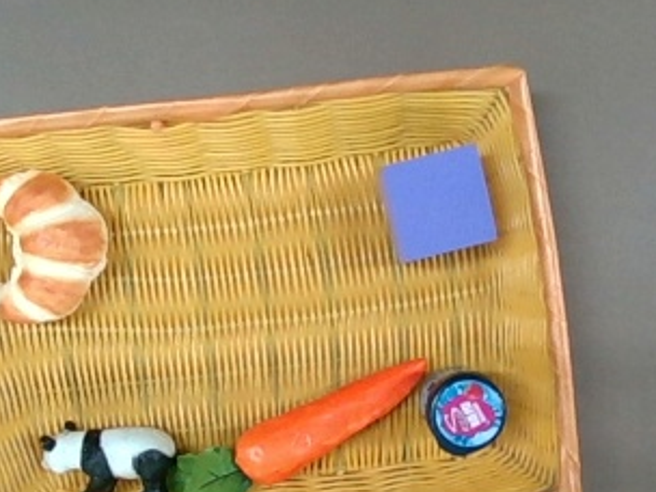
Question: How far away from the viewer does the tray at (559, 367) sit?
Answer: 51.0cm, roughly.

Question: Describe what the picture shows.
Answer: A yellow woven basket on a grey surface holds a croissant, a purple-blue square block, an orange carrot with green leaves, a toy panda and a small round container with a colourful lid.

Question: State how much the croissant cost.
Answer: I can't tell its price from the photo.

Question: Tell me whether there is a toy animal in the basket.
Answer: Yes, there is.

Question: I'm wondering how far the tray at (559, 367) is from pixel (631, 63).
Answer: About 22.6cm apart.

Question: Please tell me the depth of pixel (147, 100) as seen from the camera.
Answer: Roughly 59.9cm from the viewpoint.

